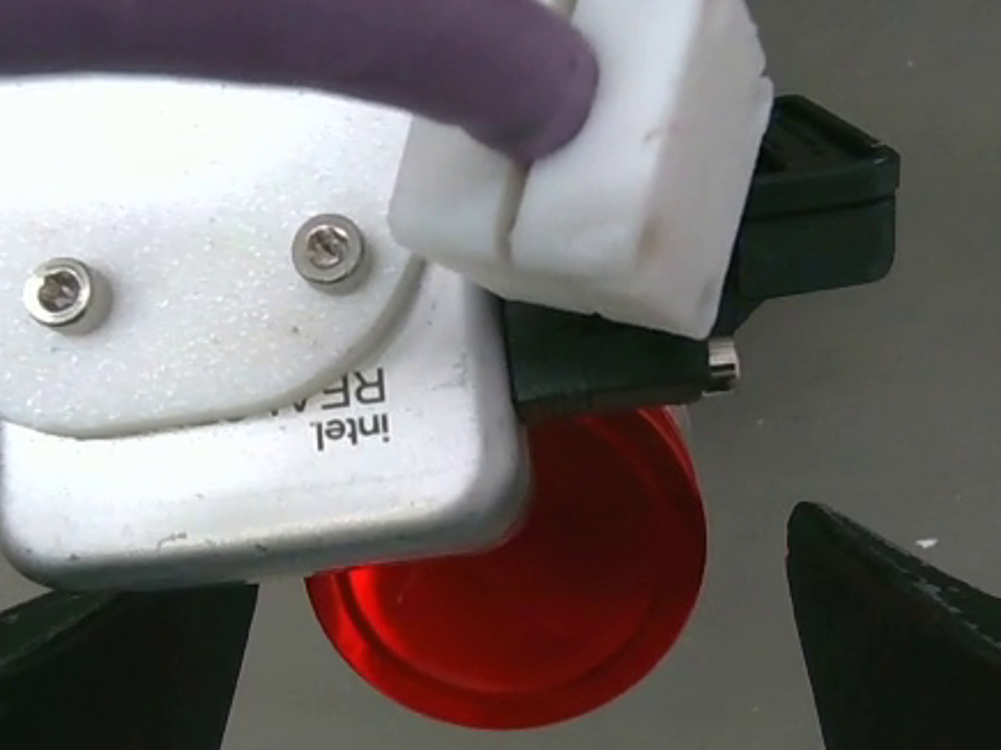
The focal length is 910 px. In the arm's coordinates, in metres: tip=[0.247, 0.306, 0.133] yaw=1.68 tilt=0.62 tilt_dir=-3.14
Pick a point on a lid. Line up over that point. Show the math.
Lid: pixel (558, 620)
Going straight down, the gripper lands at: (522, 530)
Offset right in the image ≈ 0.006 m
Offset up in the image ≈ -0.013 m
Image right, in the arm's axes = (cos(yaw), sin(yaw)) = (cos(1.68), sin(1.68)) = (-0.109, 0.994)
Image up, in the arm's axes = (-sin(yaw), cos(yaw)) = (-0.994, -0.109)
Move = offset right × image right + offset up × image up = 0.006 × (-0.109, 0.994) + (-0.013) × (-0.994, -0.109) = (0.012, 0.007) m
Target = tip + move = (0.247, 0.306) + (0.012, 0.007) = (0.259, 0.313) m
Distance to move = √(0.012² + 0.007²) = 0.014 m
Lined up before moving (within 0.02 m)? 0.014 < 0.02, so yes
